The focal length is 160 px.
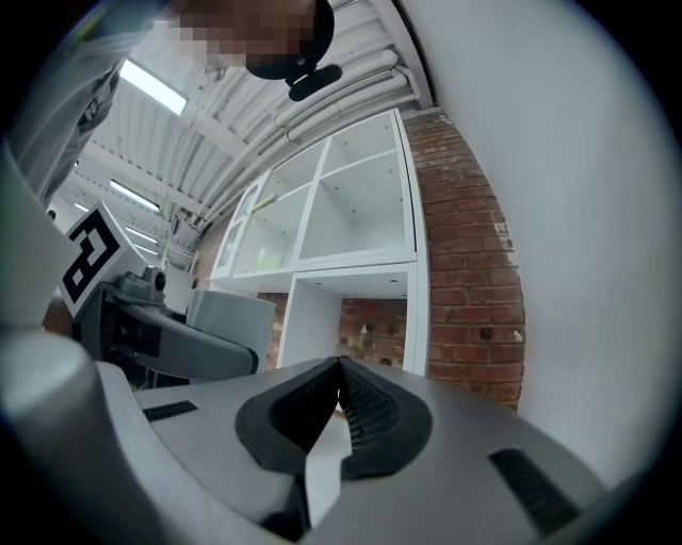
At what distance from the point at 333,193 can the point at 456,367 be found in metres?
0.683

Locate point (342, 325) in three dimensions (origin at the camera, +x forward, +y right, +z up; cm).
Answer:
(60.9, -0.6, -20.6)

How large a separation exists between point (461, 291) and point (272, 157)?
1.769 m

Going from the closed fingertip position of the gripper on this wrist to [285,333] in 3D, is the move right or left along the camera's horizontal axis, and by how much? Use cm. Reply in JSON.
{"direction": "left", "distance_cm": 12.4}

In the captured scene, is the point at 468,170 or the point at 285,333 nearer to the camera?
the point at 285,333

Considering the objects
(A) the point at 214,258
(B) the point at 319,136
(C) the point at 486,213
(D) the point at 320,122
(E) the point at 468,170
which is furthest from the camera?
(A) the point at 214,258

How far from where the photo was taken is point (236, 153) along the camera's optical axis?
1394mm

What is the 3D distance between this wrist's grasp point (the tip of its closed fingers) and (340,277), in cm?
21.9

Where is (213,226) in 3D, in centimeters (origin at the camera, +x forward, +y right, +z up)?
(259.6, -256.8, 91.3)

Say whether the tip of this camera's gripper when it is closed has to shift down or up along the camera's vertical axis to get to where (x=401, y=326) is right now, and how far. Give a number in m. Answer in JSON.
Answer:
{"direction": "down", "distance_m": 0.125}

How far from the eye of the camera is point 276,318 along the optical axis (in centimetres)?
80.4

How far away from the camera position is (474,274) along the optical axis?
43.6 centimetres

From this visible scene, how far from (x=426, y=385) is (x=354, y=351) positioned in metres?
0.533

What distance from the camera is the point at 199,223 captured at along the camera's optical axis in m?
2.296

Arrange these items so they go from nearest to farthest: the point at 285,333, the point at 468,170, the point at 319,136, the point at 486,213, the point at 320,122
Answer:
the point at 285,333 → the point at 486,213 → the point at 468,170 → the point at 320,122 → the point at 319,136

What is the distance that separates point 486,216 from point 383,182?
1.343ft

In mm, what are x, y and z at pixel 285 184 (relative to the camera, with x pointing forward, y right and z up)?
(841, -345, 513)

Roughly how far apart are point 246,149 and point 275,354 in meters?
1.707

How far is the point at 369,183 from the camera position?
0.465 metres

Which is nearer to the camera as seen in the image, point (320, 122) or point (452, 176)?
point (452, 176)

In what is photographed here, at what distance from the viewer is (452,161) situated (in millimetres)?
595

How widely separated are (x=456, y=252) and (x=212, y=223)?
367.0 cm

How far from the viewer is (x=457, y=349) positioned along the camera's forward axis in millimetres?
395

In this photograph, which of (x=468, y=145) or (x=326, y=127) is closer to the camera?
(x=468, y=145)

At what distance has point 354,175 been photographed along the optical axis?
1.450ft

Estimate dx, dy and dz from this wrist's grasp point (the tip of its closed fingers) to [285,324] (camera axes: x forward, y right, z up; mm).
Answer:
(236, -127, -64)

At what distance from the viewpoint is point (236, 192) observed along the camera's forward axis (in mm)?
1698
